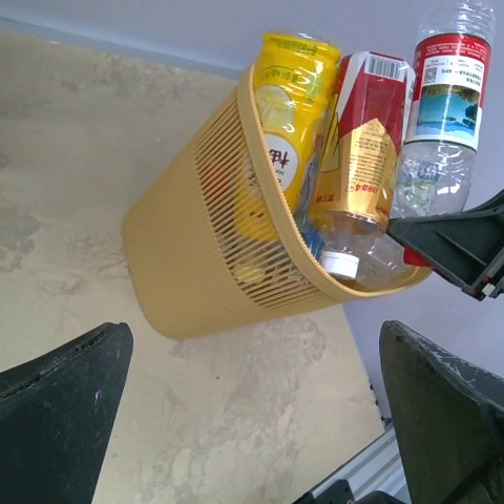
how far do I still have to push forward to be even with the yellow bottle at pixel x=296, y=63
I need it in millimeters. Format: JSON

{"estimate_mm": 270}

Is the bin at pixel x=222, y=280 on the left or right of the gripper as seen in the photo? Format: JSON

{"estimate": "left"}

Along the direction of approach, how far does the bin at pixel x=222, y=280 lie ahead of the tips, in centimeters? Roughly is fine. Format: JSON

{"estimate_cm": 19}

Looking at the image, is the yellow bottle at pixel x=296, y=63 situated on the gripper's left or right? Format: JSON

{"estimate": "right"}

